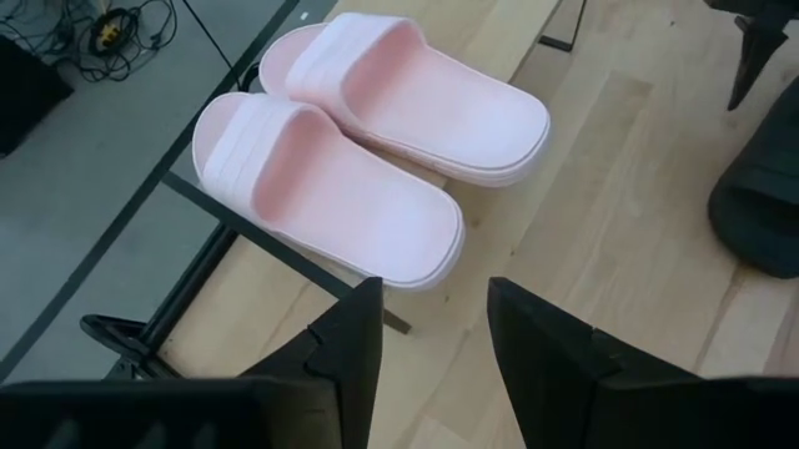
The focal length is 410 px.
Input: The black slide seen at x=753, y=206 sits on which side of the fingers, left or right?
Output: For the black slide seen at x=753, y=206, it's right.
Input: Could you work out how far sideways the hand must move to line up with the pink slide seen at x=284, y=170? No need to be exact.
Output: 9 cm left, approximately.
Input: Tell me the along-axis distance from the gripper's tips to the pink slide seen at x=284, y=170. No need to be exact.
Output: Roughly 18 cm.
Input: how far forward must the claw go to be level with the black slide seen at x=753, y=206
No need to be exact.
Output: The black slide seen at x=753, y=206: 27 cm.
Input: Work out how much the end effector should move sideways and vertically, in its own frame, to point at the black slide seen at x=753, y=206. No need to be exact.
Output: It's 32 cm right and 5 cm down.
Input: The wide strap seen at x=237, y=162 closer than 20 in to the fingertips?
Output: yes
